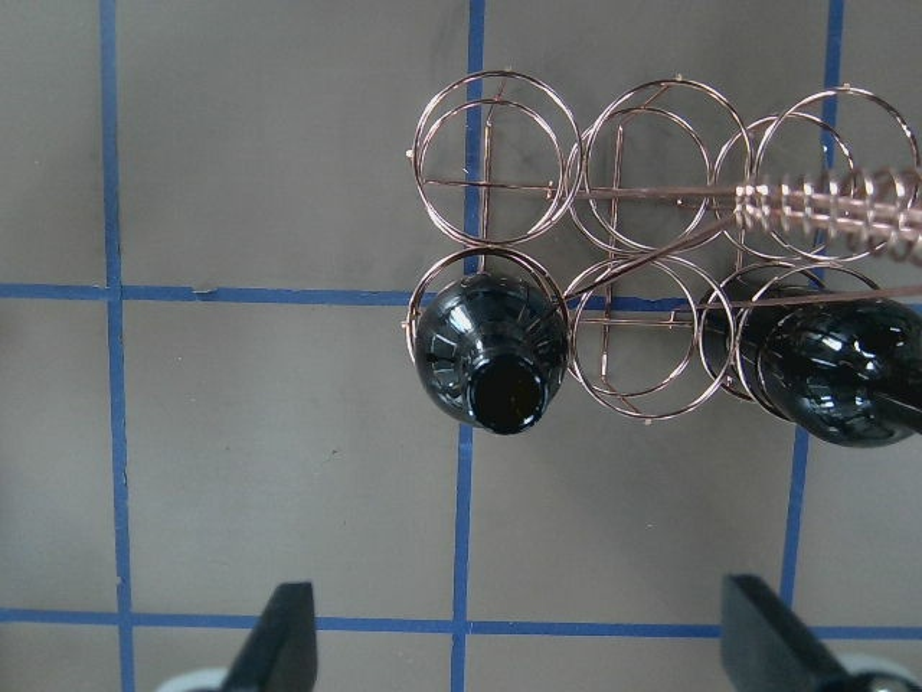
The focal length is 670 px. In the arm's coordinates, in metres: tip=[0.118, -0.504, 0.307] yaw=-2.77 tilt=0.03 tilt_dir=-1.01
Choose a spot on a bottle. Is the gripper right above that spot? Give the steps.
Bottle: pixel (484, 364)
Where the gripper would land: (485, 399)
Error right in the image ~ -0.005 m
Error up in the image ~ 0.050 m
Image right, in the arm's axes = (cos(yaw), sin(yaw)) = (cos(-2.77), sin(-2.77)) = (-0.932, -0.363)
Image up, in the arm's axes = (-sin(yaw), cos(yaw)) = (0.363, -0.932)
Move = error right * image right + error up * image up = -0.005 * (-0.932, -0.363) + 0.050 * (0.363, -0.932) = (0.023, -0.045) m
Target = tip + move = (0.118, -0.504) + (0.023, -0.045) = (0.141, -0.549) m
Distance to move = sqrt(0.023**2 + (-0.045)**2) = 0.051 m
Lined up (within 0.02 m)? 0.051 >= 0.02, so no
